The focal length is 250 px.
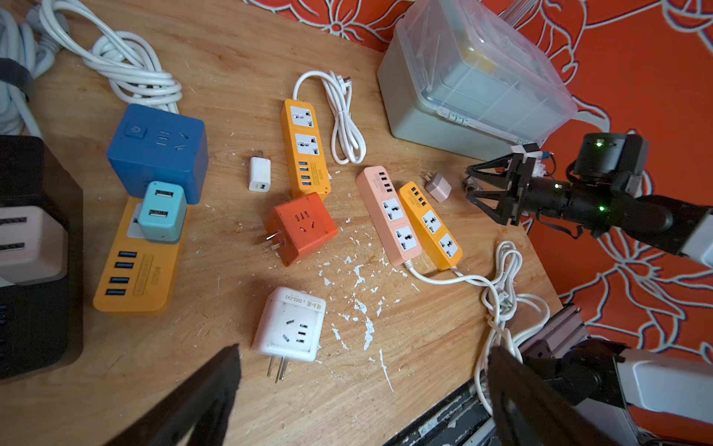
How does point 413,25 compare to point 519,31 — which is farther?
point 519,31

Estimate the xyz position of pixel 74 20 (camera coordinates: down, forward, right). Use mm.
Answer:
(-226, 309, -355)

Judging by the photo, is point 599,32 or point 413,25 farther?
point 599,32

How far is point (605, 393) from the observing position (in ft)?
1.135

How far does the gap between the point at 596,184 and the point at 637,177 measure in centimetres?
4.4

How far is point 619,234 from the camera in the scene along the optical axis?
55.7 centimetres

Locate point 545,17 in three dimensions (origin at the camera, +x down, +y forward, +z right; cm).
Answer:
(-47.2, 63.2, 47.1)

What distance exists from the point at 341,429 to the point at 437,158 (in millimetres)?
505

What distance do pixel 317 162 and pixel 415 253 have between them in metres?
0.201

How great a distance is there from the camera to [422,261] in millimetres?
437

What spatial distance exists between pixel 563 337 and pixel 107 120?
85.9cm

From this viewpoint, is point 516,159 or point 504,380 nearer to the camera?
point 504,380

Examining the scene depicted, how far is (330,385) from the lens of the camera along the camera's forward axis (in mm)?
292

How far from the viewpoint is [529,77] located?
44.8 centimetres

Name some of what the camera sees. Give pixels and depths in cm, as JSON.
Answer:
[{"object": "white cube", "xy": [291, 326], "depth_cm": 24.2}]

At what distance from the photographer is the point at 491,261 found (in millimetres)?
535

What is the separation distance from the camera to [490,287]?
0.435 m

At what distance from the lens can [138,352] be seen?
0.226 m
